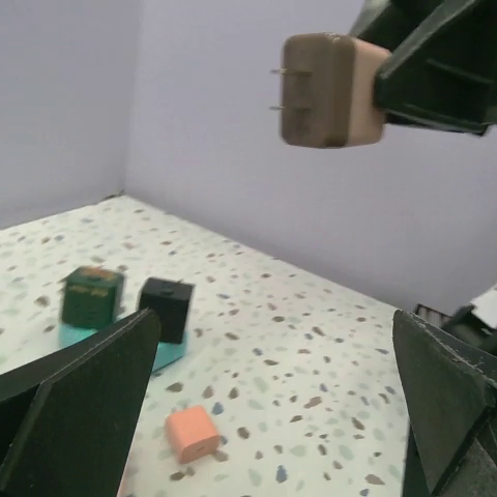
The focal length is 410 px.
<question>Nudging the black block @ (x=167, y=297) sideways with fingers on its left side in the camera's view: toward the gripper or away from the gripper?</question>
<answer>toward the gripper</answer>
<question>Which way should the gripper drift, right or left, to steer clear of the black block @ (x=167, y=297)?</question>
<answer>right</answer>
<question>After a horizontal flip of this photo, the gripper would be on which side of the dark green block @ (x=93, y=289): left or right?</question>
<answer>left</answer>
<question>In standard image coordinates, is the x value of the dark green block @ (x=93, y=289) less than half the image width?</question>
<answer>yes</answer>
